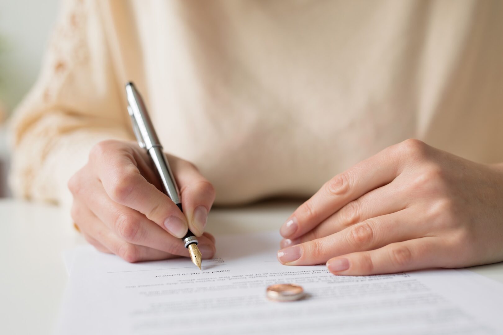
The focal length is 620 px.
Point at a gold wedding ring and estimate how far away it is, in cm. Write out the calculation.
Position in the image: (284, 292)
Edge pixels: (266, 292), (303, 292)
Apparent span = 303 - 266 = 37 px
True span ≈ 1.9 cm
Depth = focal length × true span / apparent span = 620 × 1.9 / 37 = 31.8 cm
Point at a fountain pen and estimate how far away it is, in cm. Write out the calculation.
Position in the image: (157, 158)
Edge pixels: (127, 83), (199, 269)
Apparent span = √((199 - 127)² + (269 - 83)²) = 199 px
True span ≈ 13.3 cm
Depth = focal length × true span / apparent span = 620 × 13.3 / 199 = 41.4 cm
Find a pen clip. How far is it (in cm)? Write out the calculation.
Position in the image: (136, 128)
Edge pixels: (128, 104), (142, 147)
Apparent span = √((142 - 128)² + (147 - 104)²) = 45 px
True span ≈ 3.2 cm
Depth = focal length × true span / apparent span = 620 × 3.2 / 45 = 44.1 cm
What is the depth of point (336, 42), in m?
0.52
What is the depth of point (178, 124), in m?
0.54
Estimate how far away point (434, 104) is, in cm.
50.4
